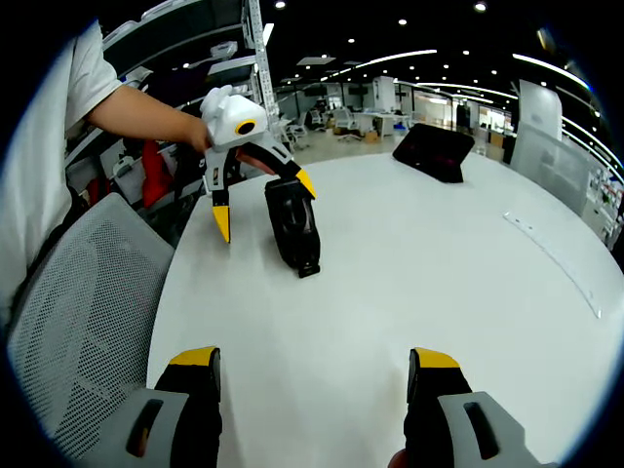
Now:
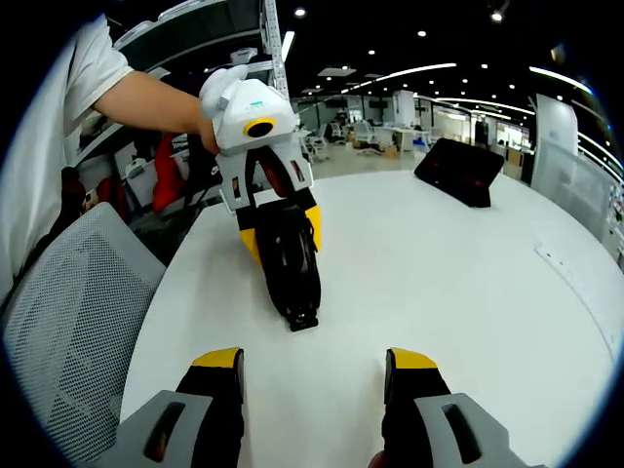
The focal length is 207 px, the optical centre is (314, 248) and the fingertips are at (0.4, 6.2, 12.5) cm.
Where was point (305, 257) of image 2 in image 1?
[307, 219]
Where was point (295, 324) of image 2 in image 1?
[303, 270]
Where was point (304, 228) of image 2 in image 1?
[305, 197]
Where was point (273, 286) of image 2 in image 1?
[283, 242]
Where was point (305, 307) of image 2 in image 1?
[310, 257]
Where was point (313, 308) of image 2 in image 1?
[315, 259]
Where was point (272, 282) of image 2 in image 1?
[283, 239]
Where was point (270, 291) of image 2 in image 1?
[279, 248]
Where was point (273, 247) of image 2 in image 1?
[283, 210]
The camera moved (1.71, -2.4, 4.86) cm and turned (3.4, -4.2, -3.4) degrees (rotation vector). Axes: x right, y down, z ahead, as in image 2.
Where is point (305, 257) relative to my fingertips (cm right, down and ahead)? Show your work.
Same point in image 1: (307, 219)
Lens distortion: small
Without the rotation = (307, 219) rotated by (-3.4, 4.2, 3.4) degrees = (324, 232)
Parallax in y = 232 - 257 = -25 px
Pixels from centre = 232 - 248 = -16 px
Depth = (focal length × move down - pixels from centre × move ahead) / parallax = (207 × (-2.4) - (-16) × 4.86) / (-25) = (-496.8 - (-77.76)) / (-25) = -419.04 / (-25) = 16.8 cm
Right of the camera = (x - centre x) × depth / focal length = (305 - 314) × 16.8 / 207 = -0.7 cm
Down from the camera = (y - centre y) × depth / focal length = (257 - 248) × 16.8 / 207 = 0.7 cm
Offset = (right, down, depth) - fingertips = (-0.7, 0.7, 16.8) - (0.4, 6.2, 12.5) = (-1.1, -5.5, 4.3) cm
If I closed now, would that point be between the fingertips? no
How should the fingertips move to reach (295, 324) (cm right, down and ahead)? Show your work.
Same point in image 1: (303, 270)
Lens distortion: small
Without the rotation = (303, 270) rotated by (-3.4, 4.2, 3.4) degrees = (316, 282)
Parallax in y = 282 - 324 = -42 px
Pixels from centre = 282 - 248 = 34 px
Depth = (focal length × move down - pixels from centre × move ahead) / parallax = (207 × (-2.4) - 34 × 4.86) / (-42) = (-496.8 - 165.24) / (-42) = -662.04 / (-42) = 15.8 cm
Right of the camera ≈ -1.5 cm
Down from the camera ≈ 6.1 cm
Offset = (right, down, depth) - fingertips = (-1.5, 6.1, 15.8) - (0.4, 6.2, 12.5) = (-1.9, -0.1, 3.3) cm
If I closed now, would that point be between the fingertips? no
